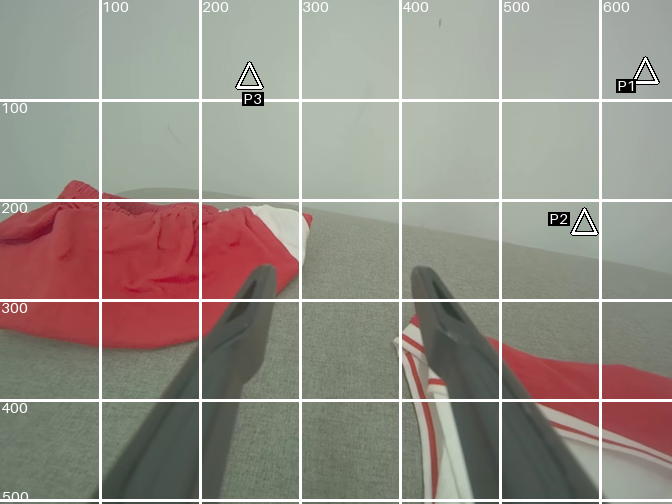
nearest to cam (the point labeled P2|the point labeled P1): the point labeled P1
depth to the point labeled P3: 538 mm
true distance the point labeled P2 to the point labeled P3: 630 mm
